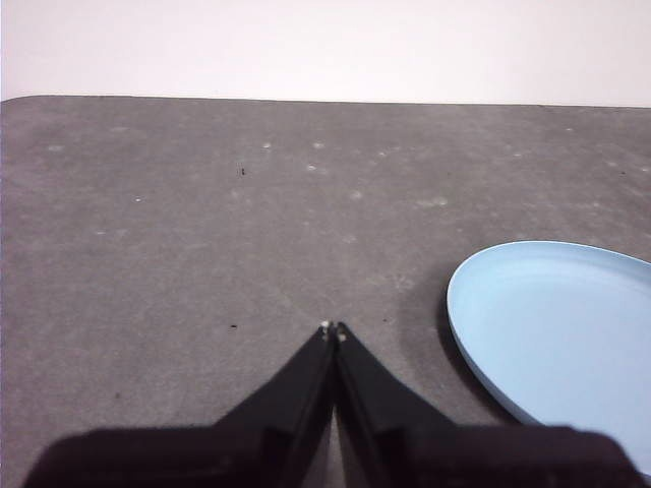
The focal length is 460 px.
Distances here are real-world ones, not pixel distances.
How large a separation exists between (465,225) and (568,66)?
0.526m

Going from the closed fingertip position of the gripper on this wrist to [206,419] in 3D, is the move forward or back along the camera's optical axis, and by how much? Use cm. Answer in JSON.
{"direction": "forward", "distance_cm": 10.7}

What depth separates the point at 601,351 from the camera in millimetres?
299

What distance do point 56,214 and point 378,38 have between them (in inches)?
20.78

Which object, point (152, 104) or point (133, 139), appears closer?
point (133, 139)

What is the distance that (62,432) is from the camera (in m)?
0.228

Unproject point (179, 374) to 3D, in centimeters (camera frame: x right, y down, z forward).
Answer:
(-8.7, 7.4, 26.3)

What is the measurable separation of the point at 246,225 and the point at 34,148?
0.951 ft

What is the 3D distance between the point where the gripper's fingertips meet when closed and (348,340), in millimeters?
15

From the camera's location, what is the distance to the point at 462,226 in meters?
0.434

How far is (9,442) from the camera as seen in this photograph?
0.723 feet

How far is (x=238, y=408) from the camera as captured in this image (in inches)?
3.35

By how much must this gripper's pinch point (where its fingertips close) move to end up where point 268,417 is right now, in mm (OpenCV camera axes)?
(-11, 3, -51)

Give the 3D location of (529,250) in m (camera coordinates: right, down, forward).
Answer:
(0.156, 0.005, 0.370)

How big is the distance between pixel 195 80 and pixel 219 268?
1.519 feet

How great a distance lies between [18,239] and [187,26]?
1.426 feet

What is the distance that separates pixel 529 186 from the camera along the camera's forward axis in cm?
52.2

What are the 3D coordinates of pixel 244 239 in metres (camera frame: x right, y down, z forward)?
(-0.075, -0.004, 0.387)

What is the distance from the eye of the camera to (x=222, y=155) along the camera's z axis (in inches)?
21.09

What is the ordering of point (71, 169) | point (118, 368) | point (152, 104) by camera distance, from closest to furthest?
point (118, 368), point (71, 169), point (152, 104)

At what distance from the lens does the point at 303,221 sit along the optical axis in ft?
1.383

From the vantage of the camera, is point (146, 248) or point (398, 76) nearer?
point (146, 248)

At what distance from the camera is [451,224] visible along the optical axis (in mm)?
436

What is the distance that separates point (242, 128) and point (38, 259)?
334 mm

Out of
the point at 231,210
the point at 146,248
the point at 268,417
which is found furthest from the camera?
the point at 231,210

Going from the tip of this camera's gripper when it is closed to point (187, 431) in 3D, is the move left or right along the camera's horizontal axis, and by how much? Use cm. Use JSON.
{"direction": "left", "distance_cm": 1.8}

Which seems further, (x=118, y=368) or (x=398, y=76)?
(x=398, y=76)
